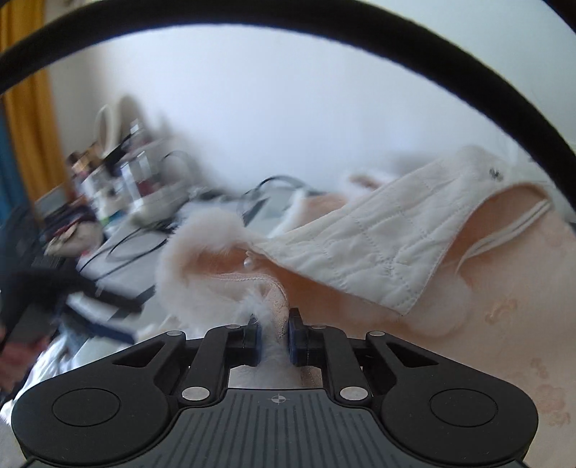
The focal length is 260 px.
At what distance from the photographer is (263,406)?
0.172ft

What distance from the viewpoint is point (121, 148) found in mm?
727

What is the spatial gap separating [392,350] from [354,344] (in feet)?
0.045

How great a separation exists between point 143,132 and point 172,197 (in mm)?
240

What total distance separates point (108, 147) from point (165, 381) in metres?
0.961

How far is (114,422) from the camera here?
41mm

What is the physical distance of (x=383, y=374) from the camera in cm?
6.7

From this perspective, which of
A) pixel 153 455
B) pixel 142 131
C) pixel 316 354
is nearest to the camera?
pixel 153 455

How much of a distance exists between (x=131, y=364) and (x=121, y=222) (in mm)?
797

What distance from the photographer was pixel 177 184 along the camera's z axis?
0.739 metres

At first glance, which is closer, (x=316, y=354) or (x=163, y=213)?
(x=316, y=354)

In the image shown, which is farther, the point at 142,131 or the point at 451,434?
the point at 142,131

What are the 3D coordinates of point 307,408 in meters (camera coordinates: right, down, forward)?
(0.007, 0.035, 0.052)

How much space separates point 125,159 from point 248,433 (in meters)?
0.841

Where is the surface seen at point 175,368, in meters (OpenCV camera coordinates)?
(-0.029, 0.036, 0.073)

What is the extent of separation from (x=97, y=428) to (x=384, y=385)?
72mm

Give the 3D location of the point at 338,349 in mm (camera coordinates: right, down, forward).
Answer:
(20, 31, 78)

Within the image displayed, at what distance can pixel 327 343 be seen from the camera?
83mm

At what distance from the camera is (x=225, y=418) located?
0.158 ft

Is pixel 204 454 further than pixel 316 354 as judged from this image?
No

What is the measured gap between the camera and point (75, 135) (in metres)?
0.952

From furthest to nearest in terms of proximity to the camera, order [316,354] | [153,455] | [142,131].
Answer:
1. [142,131]
2. [316,354]
3. [153,455]

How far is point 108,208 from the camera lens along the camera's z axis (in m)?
0.758
